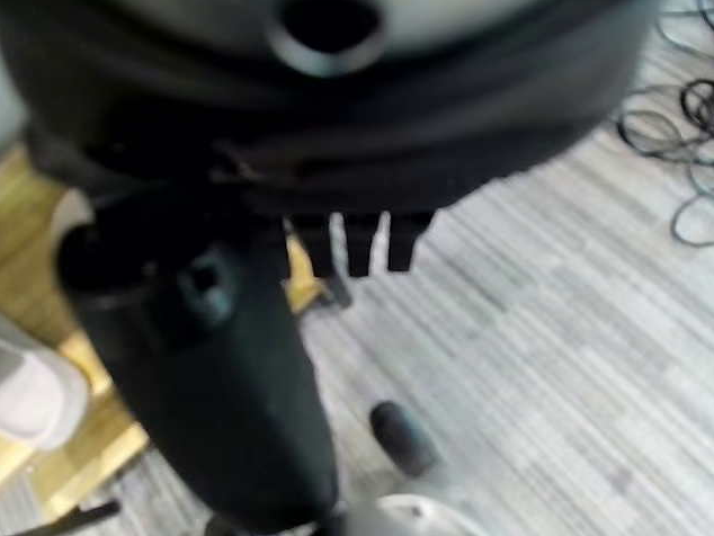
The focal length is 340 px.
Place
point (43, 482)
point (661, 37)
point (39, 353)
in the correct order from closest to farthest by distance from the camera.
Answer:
point (39, 353) < point (43, 482) < point (661, 37)

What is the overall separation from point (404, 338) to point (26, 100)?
0.547m

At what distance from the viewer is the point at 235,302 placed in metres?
0.080

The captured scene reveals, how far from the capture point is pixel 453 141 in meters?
0.059

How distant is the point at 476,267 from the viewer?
588 mm

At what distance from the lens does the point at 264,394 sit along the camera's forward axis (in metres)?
0.090

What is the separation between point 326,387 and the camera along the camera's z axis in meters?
0.565

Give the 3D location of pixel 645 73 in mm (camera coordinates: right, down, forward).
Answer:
(539, -362, 644)

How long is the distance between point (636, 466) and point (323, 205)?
63.6 centimetres

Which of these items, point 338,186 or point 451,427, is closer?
point 338,186

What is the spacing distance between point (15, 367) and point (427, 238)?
1.852 ft

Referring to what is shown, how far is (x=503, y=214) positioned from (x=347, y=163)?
61.3 cm

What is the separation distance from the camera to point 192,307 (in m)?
0.075

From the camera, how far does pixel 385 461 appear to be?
1.682ft

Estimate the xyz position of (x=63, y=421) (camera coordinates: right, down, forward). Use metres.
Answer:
(-0.276, 0.145, 0.317)

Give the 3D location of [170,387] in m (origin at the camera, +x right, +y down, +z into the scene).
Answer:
(-0.044, 0.029, 0.081)

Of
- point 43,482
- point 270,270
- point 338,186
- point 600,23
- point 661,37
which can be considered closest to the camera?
point 600,23

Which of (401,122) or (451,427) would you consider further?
(451,427)

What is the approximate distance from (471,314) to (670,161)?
43.7cm

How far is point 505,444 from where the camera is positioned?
496 millimetres

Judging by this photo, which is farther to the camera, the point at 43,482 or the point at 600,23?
the point at 43,482

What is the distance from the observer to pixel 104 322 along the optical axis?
72 mm

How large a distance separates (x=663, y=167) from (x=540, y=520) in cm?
60.3
